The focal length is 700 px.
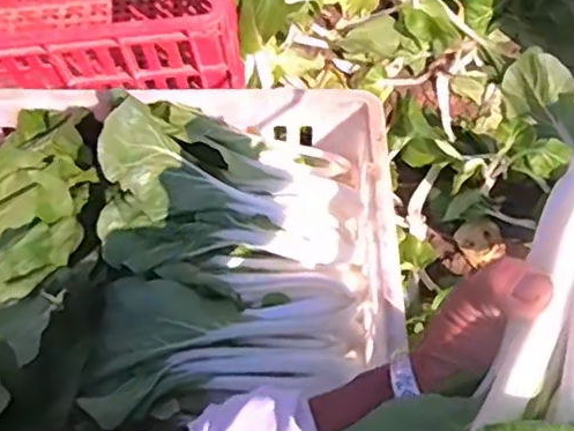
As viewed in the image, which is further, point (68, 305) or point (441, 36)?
point (441, 36)

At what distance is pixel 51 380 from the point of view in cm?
52.7

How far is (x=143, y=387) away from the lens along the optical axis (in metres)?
0.555

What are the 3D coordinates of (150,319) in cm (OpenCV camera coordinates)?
(-10.7, 8.1, 57.6)

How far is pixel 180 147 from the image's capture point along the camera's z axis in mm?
624

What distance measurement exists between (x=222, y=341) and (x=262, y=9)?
0.632 meters

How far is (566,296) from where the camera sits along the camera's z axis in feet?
0.857

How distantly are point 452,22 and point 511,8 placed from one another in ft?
0.350

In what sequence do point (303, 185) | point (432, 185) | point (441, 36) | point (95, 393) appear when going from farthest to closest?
1. point (441, 36)
2. point (432, 185)
3. point (303, 185)
4. point (95, 393)

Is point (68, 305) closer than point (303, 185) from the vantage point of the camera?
Yes

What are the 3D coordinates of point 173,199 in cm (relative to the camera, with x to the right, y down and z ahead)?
(-9.5, -1.5, 60.8)

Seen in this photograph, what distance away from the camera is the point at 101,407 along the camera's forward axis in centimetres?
54.0

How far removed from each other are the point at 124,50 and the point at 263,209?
284 millimetres

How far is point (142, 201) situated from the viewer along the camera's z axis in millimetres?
611

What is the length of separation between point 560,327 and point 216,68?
63.3 cm

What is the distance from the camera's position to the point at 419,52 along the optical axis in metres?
1.107

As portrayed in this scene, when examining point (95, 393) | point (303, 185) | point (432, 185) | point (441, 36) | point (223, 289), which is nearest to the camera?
point (95, 393)

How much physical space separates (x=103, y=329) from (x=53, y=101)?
0.791 feet

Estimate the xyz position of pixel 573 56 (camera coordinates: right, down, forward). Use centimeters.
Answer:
(47.7, -26.5, 110.8)

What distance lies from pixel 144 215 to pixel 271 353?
0.158 meters

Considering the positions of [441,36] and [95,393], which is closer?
[95,393]

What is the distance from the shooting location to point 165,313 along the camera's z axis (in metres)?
0.580

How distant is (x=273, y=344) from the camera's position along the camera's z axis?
0.607 m
